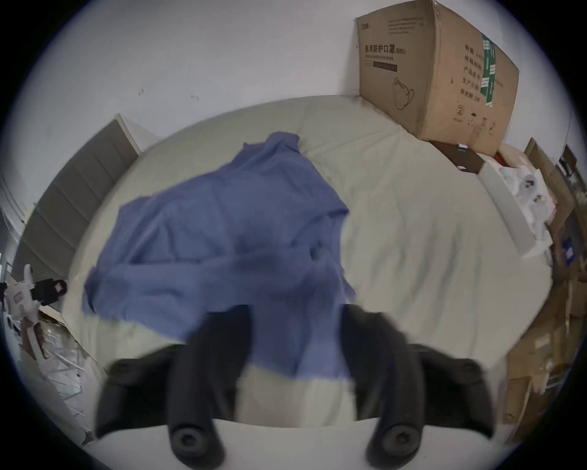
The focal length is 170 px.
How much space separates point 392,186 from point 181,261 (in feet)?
1.34

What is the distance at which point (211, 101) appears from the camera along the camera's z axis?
0.72 m

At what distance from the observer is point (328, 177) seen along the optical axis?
1.061 ft

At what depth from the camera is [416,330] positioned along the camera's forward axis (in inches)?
6.36

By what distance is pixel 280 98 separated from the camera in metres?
0.76

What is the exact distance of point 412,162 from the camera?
333mm

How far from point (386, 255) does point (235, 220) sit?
0.24 metres

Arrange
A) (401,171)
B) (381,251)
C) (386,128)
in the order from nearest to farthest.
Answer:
(381,251)
(401,171)
(386,128)

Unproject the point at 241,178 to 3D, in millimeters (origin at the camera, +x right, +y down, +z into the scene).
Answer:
(-108, -117, 339)

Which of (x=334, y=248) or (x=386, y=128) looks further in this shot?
(x=386, y=128)

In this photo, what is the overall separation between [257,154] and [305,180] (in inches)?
6.44

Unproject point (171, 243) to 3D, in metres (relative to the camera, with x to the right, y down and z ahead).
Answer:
(-0.234, 0.015, 0.279)

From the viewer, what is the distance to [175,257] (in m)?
0.26

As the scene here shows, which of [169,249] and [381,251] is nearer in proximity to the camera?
[381,251]

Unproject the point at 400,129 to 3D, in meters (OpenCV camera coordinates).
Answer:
(0.354, -0.350, 0.437)

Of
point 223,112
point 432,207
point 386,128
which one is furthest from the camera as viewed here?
point 223,112

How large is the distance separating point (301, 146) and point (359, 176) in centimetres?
18.0

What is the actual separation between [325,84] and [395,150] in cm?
69.0

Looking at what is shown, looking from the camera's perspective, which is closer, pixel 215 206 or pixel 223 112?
pixel 215 206

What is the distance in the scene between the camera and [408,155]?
13.71 inches

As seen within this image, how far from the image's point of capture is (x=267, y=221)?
270mm

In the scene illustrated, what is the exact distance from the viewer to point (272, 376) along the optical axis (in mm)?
160

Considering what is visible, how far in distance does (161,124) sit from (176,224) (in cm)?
102.2
